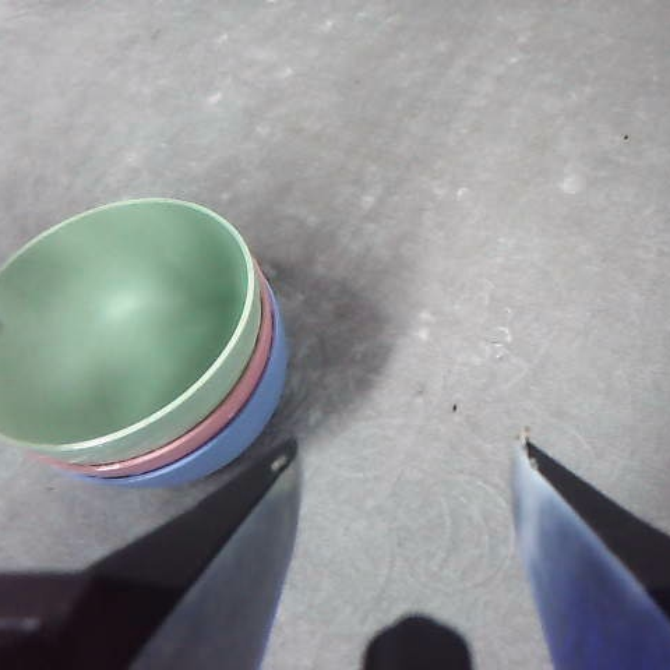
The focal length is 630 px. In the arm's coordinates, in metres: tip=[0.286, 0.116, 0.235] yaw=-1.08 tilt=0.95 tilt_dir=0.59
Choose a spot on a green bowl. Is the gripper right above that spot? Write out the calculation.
Green bowl: pixel (122, 335)
Where the gripper would land: (458, 624)
Offset right in the image ≈ -0.206 m
Offset up in the image ≈ 0.164 m
Image right, in the arm's axes = (cos(yaw), sin(yaw)) = (cos(-1.08), sin(-1.08)) = (0.471, -0.882)
Image up, in the arm's axes = (-sin(yaw), cos(yaw)) = (0.882, 0.471)
Move = offset right · image right + offset up · image up = -0.206 · (0.471, -0.882) + 0.164 · (0.882, 0.471) = (0.048, 0.259) m
New position = tip + move = (0.286, 0.116) + (0.048, 0.259) = (0.334, 0.375) m
Length of the move = √(0.048² + 0.259²) = 0.263 m
Lined up (within 0.02 m)? 0.263 ≥ 0.02, so no
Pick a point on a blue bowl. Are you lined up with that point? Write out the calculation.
Blue bowl: pixel (226, 445)
Where the gripper would land: (458, 624)
Offset right in the image ≈ -0.113 m
Offset up in the image ≈ 0.075 m
Image right, in the arm's axes = (cos(yaw), sin(yaw)) = (cos(-1.08), sin(-1.08)) = (0.471, -0.882)
Image up, in the arm's axes = (-sin(yaw), cos(yaw)) = (0.882, 0.471)
Move = offset right · image right + offset up · image up = -0.113 · (0.471, -0.882) + 0.075 · (0.882, 0.471) = (0.013, 0.135) m
New position = tip + move = (0.286, 0.116) + (0.013, 0.135) = (0.299, 0.251) m
Length of the move = √(0.013² + 0.135²) = 0.136 m
Lined up (within 0.02 m)? 0.136 ≥ 0.02, so no
